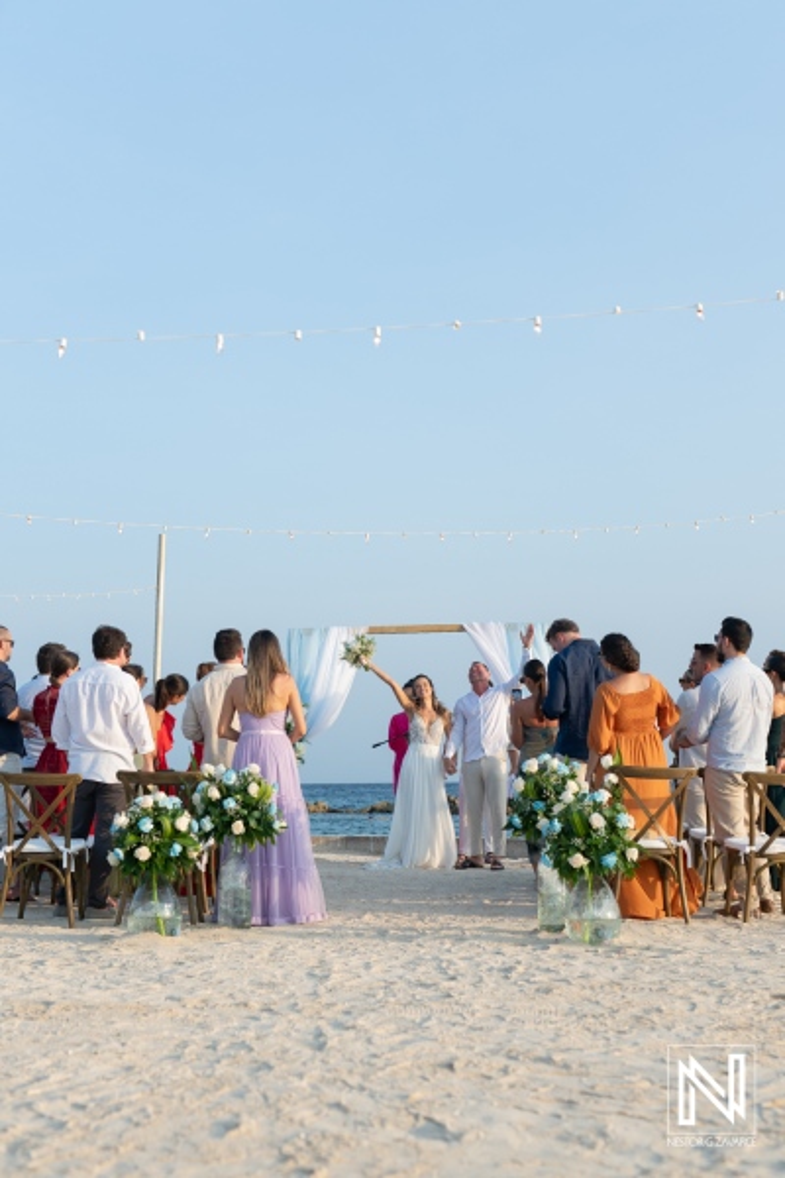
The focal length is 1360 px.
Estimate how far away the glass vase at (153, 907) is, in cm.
667.2
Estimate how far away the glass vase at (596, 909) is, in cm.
641.4
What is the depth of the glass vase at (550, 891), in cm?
695.7
